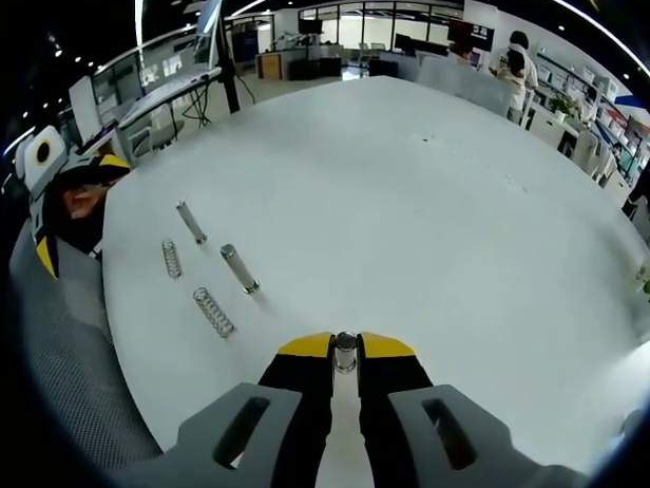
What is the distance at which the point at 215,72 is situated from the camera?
34.6cm

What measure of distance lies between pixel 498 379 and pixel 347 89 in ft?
2.70

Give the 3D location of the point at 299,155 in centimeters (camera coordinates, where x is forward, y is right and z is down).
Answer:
(33.9, -4.3, -14.1)

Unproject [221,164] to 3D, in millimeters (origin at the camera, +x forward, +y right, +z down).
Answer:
(345, -184, -138)

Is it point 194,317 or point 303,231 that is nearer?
point 194,317

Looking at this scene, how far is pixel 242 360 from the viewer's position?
0.512 ft

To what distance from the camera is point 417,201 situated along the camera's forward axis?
0.26 meters

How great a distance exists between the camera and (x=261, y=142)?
0.38m

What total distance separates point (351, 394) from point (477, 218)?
0.825 feet

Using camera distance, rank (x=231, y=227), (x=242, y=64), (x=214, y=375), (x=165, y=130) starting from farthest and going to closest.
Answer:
(x=242, y=64), (x=165, y=130), (x=231, y=227), (x=214, y=375)

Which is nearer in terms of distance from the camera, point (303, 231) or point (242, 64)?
point (303, 231)

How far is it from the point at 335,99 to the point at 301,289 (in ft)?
1.86

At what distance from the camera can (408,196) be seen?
267 millimetres

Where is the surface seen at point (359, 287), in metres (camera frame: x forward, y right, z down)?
(0.194, 0.030, 0.039)

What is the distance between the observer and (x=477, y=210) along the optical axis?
248 mm

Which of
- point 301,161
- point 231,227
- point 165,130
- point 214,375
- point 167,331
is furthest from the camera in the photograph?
point 165,130

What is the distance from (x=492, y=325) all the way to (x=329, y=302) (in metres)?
0.16

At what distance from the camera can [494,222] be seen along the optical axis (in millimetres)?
235

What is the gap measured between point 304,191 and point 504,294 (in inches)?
10.51

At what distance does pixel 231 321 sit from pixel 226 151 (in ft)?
1.09

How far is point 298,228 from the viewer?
0.24m

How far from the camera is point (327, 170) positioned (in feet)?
1.01

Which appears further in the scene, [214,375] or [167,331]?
[167,331]
